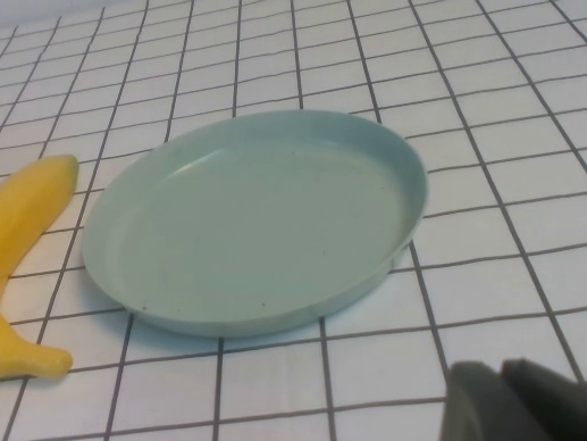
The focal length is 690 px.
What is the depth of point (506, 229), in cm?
36.2
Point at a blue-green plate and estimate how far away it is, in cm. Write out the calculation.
Pixel: (254, 224)
Edges: (87, 264), (427, 184)
Span in the image = sqrt((427 - 87)^2 + (264 - 184)^2) = 349 px
Actual span: about 19.4 cm
Distance = focal length * actual span / span in the image = 690 * 19.4 / 349 = 38.4 cm
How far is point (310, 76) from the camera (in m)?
0.54
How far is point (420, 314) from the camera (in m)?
0.33
